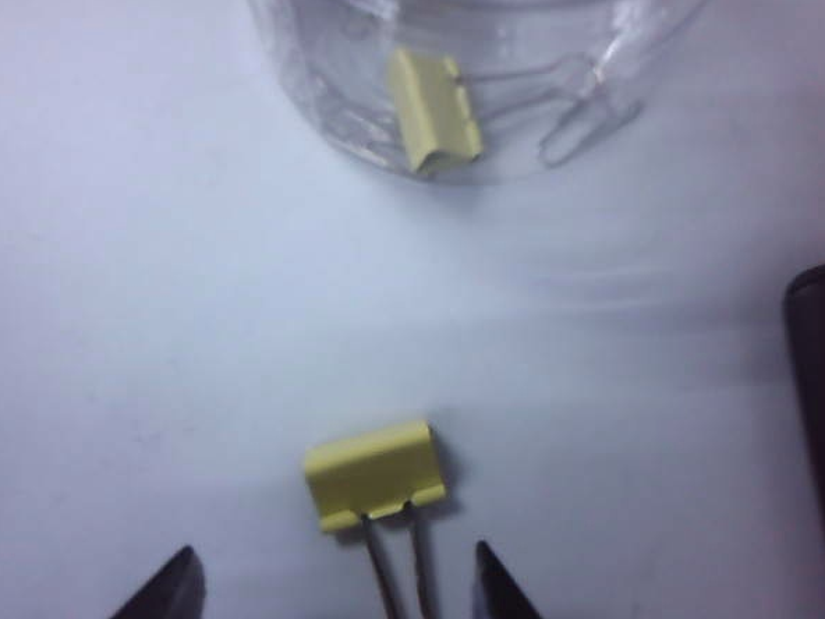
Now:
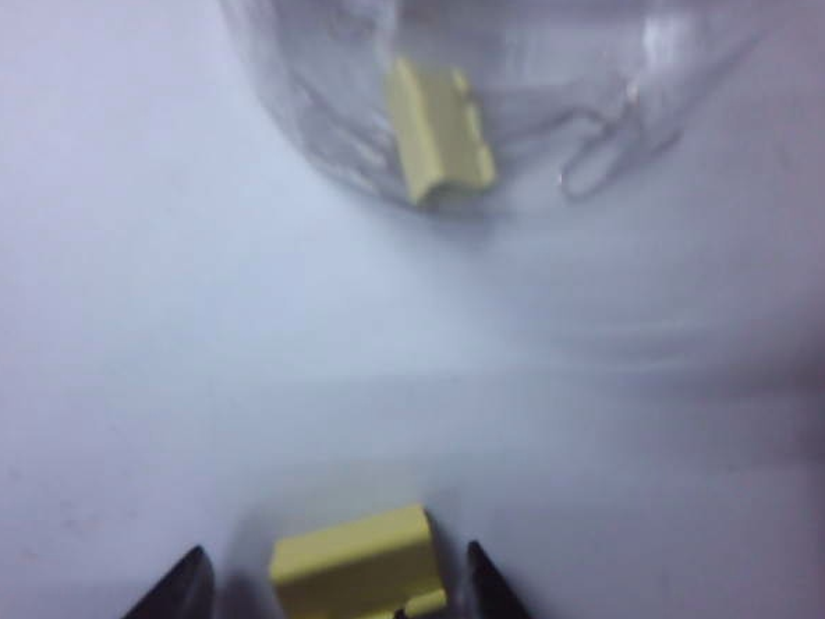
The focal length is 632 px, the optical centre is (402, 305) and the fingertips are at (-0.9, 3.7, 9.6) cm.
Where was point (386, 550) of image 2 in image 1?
[395, 449]
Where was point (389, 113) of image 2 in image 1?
[392, 96]
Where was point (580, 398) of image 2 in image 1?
[560, 333]
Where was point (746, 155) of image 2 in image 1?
[701, 126]
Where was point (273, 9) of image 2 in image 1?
[292, 8]
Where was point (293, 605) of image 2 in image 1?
[322, 495]
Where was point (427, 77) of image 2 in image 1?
[422, 64]
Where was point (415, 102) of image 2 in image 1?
[413, 85]
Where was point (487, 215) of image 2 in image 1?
[476, 181]
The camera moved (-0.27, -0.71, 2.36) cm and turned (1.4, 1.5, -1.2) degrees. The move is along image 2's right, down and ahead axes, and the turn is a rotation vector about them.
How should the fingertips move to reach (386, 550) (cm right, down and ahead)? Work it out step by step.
In image 1: (395, 449)
Lens distortion: small
With the camera's turn undone = (395, 449) rotated by (-1.4, -1.5, 1.2) degrees = (375, 465)
Shift in y = 465 − 550 = -85 px
Pixels from centre = 465 − 305 = 160 px
Depth = (focal length × move down − pixels from centre × move ahead) / shift = (632 × (-0.71) − 160 × 2.36) / (-85) = (-448.72 − 377.6) / (-85) = -826.32 / (-85) = 9.7 cm
Right of the camera = (x − centre x) × depth / focal length = (386 − 402) × 9.7 / 632 = -0.2 cm
Down from the camera = (y − centre y) × depth / focal length = (550 − 305) × 9.7 / 632 = 3.8 cm
From the fingertips = (right, down, depth) − fingertips = (-0.2, 3.8, 9.7) − (-0.9, 3.7, 9.6) = (0.7, 0.1, 0.1) cm
Would the fingertips close on that exact spot? yes
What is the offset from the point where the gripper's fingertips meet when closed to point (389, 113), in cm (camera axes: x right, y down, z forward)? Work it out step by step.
In image 1: (392, 96)
Lens distortion: small
With the camera's turn undone = (392, 96) rotated by (-1.4, -1.5, 1.2) degrees = (380, 113)
Shift in x = 380 − 389 = -9 px, too small to triangulate
Estimated depth ≈ 12.2 cm
Right of the camera = (x − centre x) × depth / focal length = (389 − 402) × 12.2 / 632 = -0.3 cm
Down from the camera = (y − centre y) × depth / focal length = (113 − 305) × 12.2 / 632 = -3.7 cm
From the fingertips = (right, down, depth) − fingertips = (-0.3, -3.7, 12.2) − (-0.9, 3.7, 9.6) = (0.6, -7.4, 2.6) cm
Would the fingertips close on that exact spot? no
